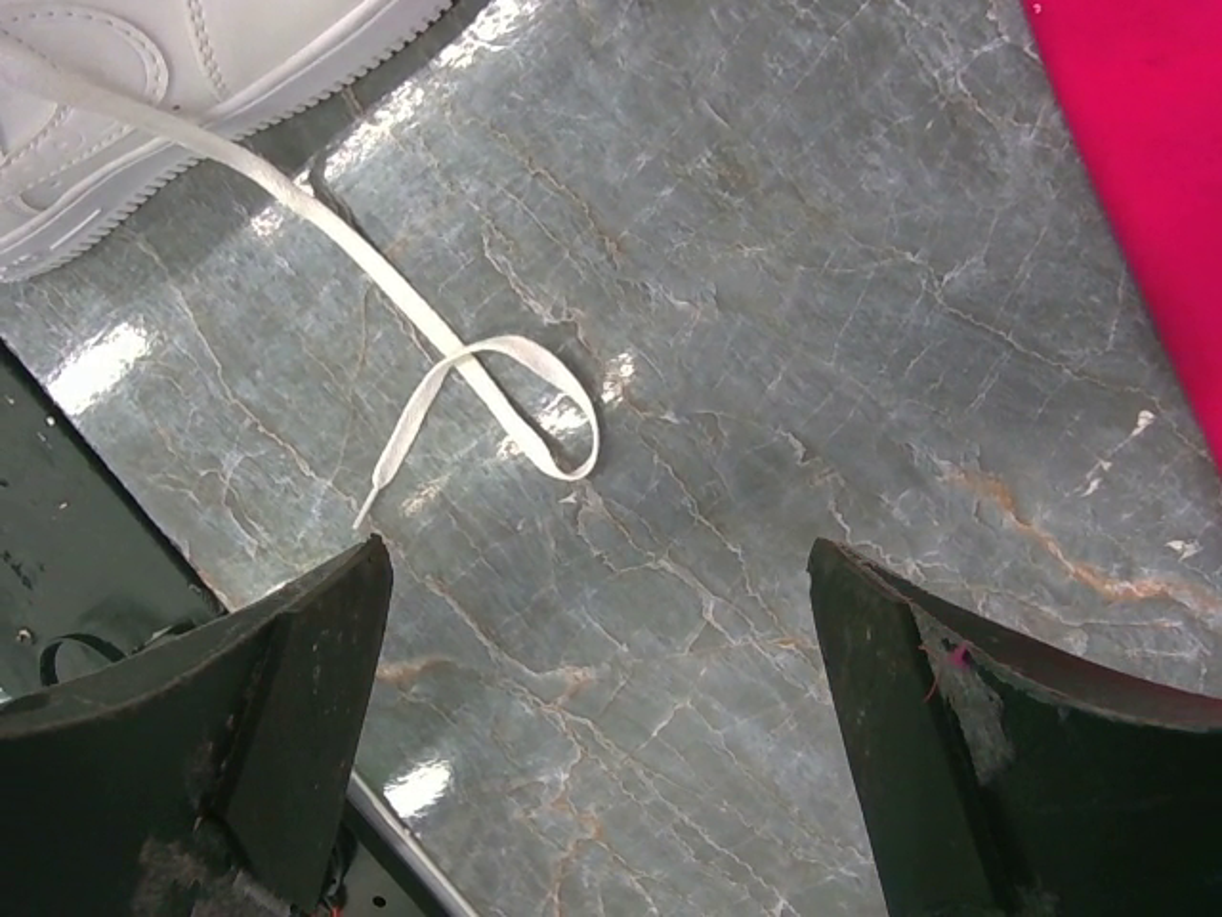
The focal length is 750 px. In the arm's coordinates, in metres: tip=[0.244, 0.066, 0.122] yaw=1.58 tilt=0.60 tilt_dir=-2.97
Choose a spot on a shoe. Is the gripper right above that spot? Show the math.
Shoe: pixel (111, 100)
Going straight down, the gripper lands at: (636, 431)
Offset right in the image: about -0.129 m
Offset up in the image: about 0.098 m
Image right, in the arm's axes = (cos(yaw), sin(yaw)) = (cos(1.58), sin(1.58)) = (-0.009, 1.000)
Image up, in the arm's axes = (-sin(yaw), cos(yaw)) = (-1.000, -0.009)
Move = offset right * image right + offset up * image up = -0.129 * (-0.009, 1.000) + 0.098 * (-1.000, -0.009) = (-0.097, -0.130) m
Goal = tip + move = (0.244, 0.066) + (-0.097, -0.130) = (0.147, -0.064) m
Distance to move = sqrt((-0.097)^2 + (-0.130)^2) = 0.162 m
Lined up (within 0.02 m)? 0.162 >= 0.02, so no
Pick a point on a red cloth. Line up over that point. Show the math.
Red cloth: pixel (1135, 65)
Going straight down, the gripper lands at: (636, 431)
Offset right in the image: about 0.134 m
Offset up in the image: about 0.108 m
Image right, in the arm's axes = (cos(yaw), sin(yaw)) = (cos(1.58), sin(1.58)) = (-0.009, 1.000)
Image up, in the arm's axes = (-sin(yaw), cos(yaw)) = (-1.000, -0.009)
Move = offset right * image right + offset up * image up = 0.134 * (-0.009, 1.000) + 0.108 * (-1.000, -0.009) = (-0.109, 0.133) m
Goal = tip + move = (0.244, 0.066) + (-0.109, 0.133) = (0.135, 0.199) m
Distance to move = sqrt((-0.109)^2 + 0.133^2) = 0.172 m
Lined up already (within 0.02 m)? 0.172 >= 0.02, so no
